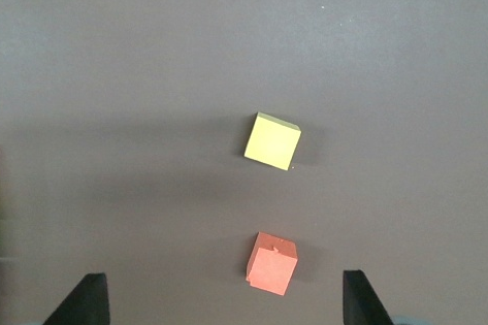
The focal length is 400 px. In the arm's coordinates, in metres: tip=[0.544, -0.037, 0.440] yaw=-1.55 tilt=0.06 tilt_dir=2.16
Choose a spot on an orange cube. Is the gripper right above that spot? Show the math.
Orange cube: pixel (272, 263)
Going straight down, the gripper lands at: (256, 133)
Gap right in the picture ≈ 0.021 m
Gap up in the picture ≈ -0.189 m
Picture right, in the arm's axes = (cos(yaw), sin(yaw)) = (cos(-1.55), sin(-1.55)) = (0.021, -1.000)
Picture up, in the arm's axes = (-sin(yaw), cos(yaw)) = (1.000, 0.021)
Move = gap right · picture right + gap up · picture up = 0.021 · (0.021, -1.000) + (-0.189) · (1.000, 0.021) = (-0.189, -0.025) m
Goal = tip + move = (0.544, -0.037) + (-0.189, -0.025) = (0.355, -0.062) m
Distance to move = √((-0.189)² + (-0.025)²) = 0.191 m
Lined up (within 0.02 m)? 0.191 ≥ 0.02, so no
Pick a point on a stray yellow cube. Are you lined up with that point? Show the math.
Stray yellow cube: pixel (274, 137)
Going straight down, the gripper lands at: (256, 133)
Gap right in the picture ≈ 0.025 m
Gap up in the picture ≈ -0.006 m
Picture right, in the arm's axes = (cos(yaw), sin(yaw)) = (cos(-1.55), sin(-1.55)) = (0.021, -1.000)
Picture up, in the arm's axes = (-sin(yaw), cos(yaw)) = (1.000, 0.021)
Move = gap right · picture right + gap up · picture up = 0.025 · (0.021, -1.000) + (-0.006) · (1.000, 0.021) = (-0.005, -0.025) m
Goal = tip + move = (0.544, -0.037) + (-0.005, -0.025) = (0.539, -0.062) m
Distance to move = √((-0.005)² + (-0.025)²) = 0.025 m
Lined up (within 0.02 m)? 0.025 ≥ 0.02, so no
